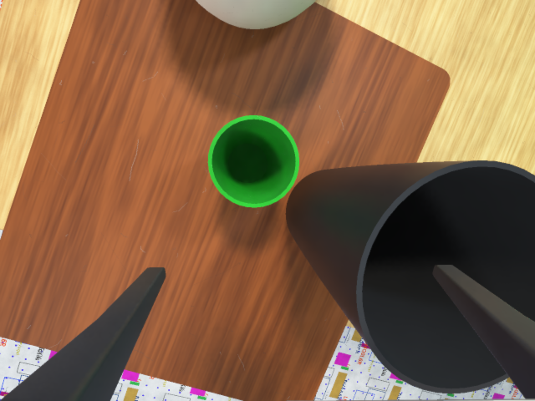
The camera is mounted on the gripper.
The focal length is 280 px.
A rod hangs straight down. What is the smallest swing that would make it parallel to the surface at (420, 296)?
1 degree
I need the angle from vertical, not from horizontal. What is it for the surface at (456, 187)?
1 degree
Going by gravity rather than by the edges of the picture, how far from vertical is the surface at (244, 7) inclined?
4 degrees
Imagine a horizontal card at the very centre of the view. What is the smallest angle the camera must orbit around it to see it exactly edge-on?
80 degrees
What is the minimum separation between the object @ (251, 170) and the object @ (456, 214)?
2.0 cm
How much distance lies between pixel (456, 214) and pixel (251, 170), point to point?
19.8 cm
